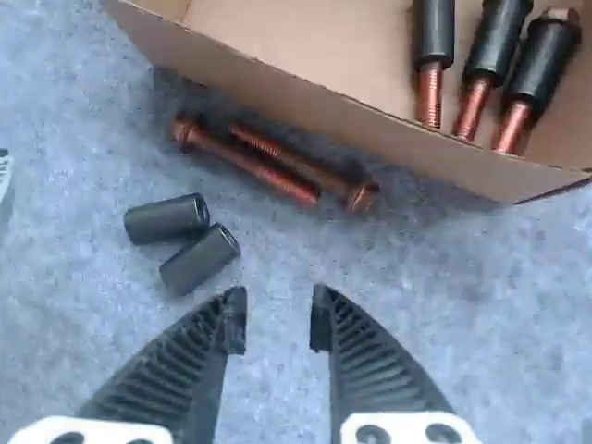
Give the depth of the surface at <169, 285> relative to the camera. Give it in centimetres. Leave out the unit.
19.0
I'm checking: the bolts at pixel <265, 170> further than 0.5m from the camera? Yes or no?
no
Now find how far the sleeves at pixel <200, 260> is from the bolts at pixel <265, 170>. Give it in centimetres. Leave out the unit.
5.1
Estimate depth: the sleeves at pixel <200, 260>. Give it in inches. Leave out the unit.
7.4
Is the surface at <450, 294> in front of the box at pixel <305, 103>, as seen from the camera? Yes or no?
no
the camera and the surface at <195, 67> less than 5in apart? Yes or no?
no
